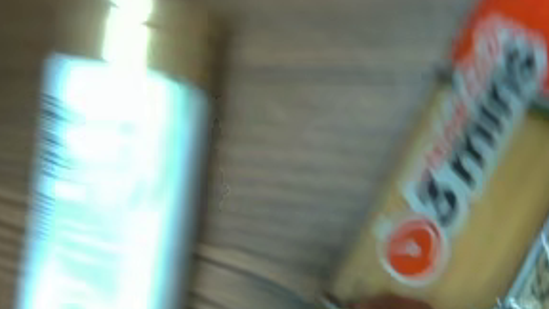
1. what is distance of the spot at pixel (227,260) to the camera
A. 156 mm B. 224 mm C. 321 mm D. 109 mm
B
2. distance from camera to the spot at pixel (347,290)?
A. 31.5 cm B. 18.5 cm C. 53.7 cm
B
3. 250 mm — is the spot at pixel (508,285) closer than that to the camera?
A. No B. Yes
B
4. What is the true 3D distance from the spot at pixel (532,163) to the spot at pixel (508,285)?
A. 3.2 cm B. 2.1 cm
A
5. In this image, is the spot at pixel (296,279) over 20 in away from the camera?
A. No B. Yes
A
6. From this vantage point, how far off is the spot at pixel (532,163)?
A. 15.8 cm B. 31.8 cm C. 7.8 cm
A
